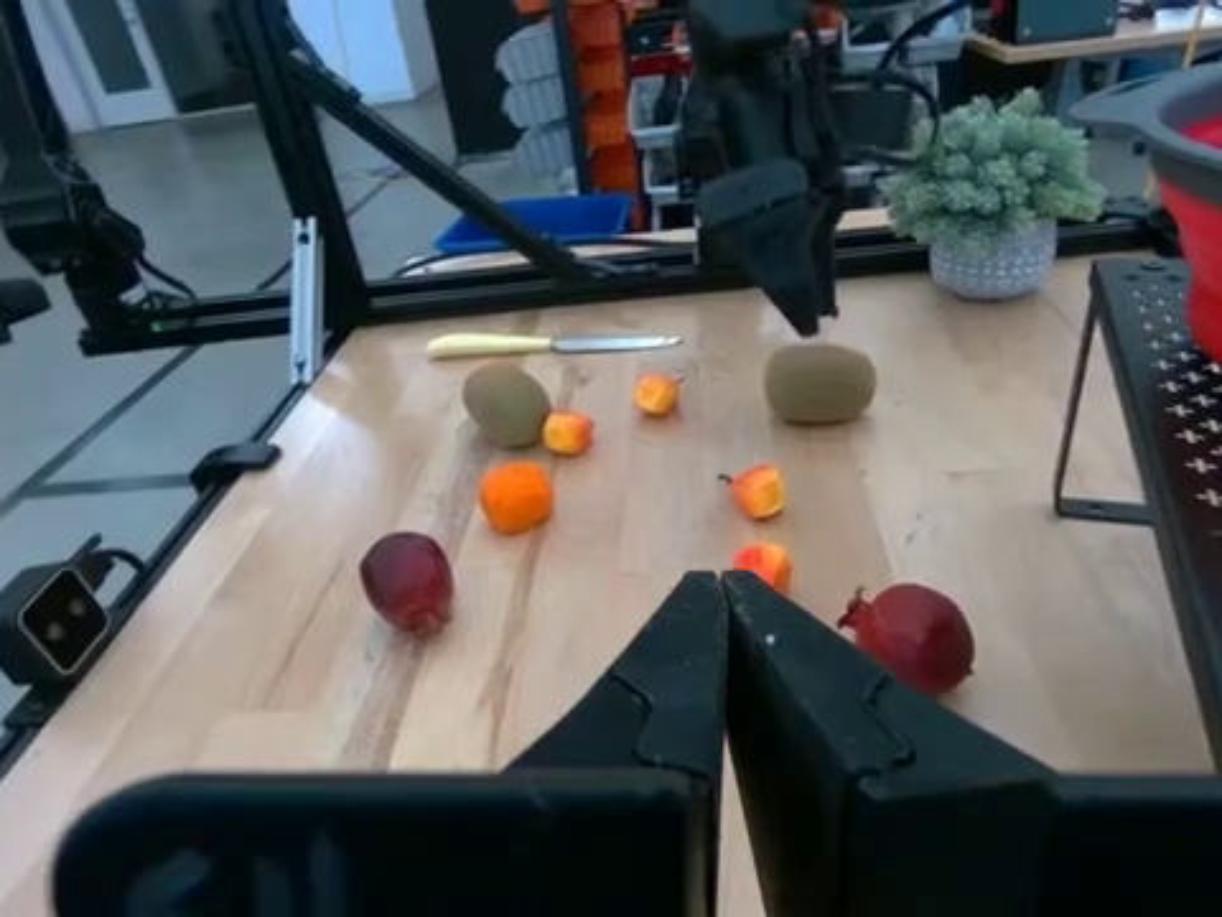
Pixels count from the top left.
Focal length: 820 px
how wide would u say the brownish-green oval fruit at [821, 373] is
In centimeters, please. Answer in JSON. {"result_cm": 6.9}
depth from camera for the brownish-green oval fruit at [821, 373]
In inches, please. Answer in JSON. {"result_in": 20.4}
